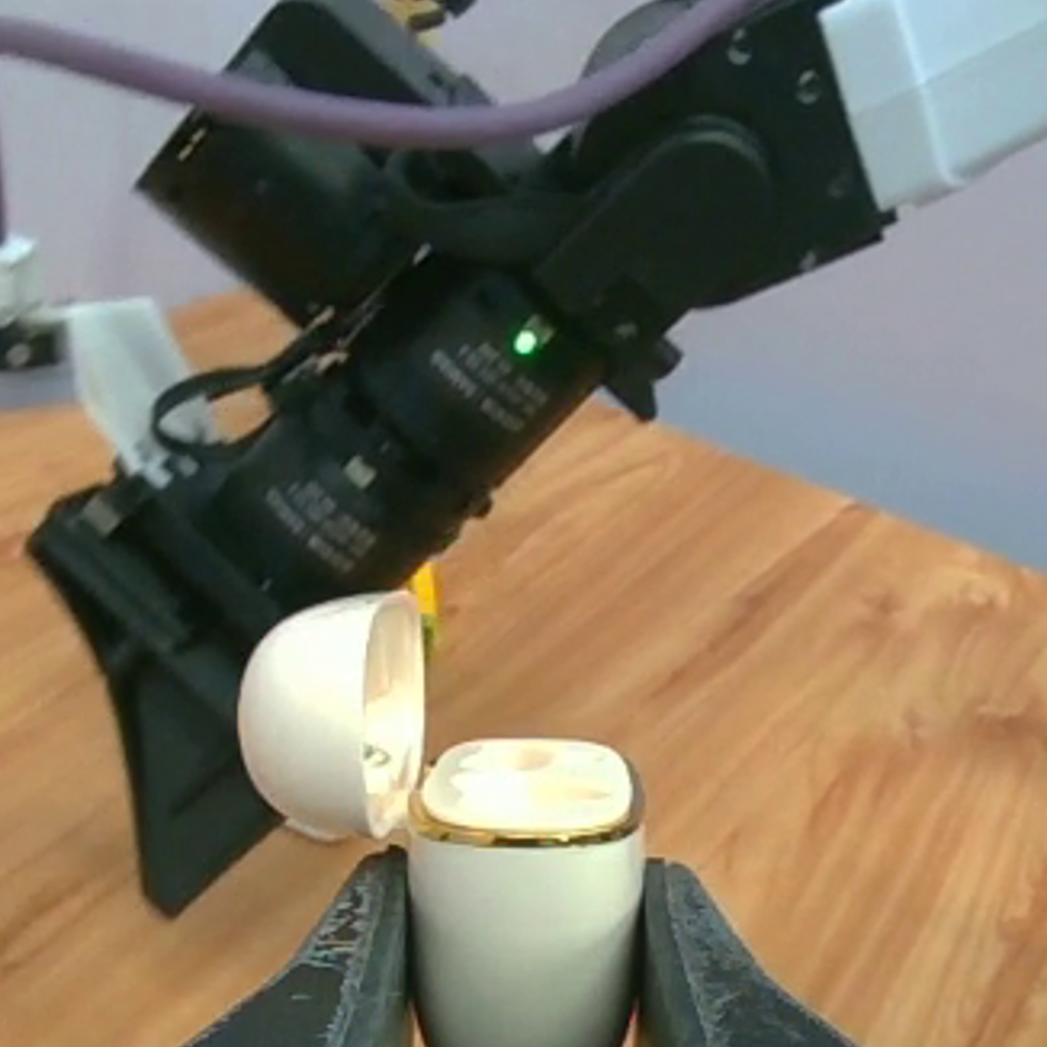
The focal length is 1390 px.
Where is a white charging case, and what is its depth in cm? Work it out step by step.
Pixel: (515, 814)
Edge pixels: (330, 602), (620, 1046)
Size in pixels = √((620 − 330)² + (1046 − 602)²) = 530 px
Actual size ≈ 4.9 cm
Depth = focal length × actual size / size in pixels = 1390 × 4.9 / 530 = 12.9 cm
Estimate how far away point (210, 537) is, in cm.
36.4
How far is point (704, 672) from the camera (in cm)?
66.2
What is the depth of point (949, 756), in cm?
63.5
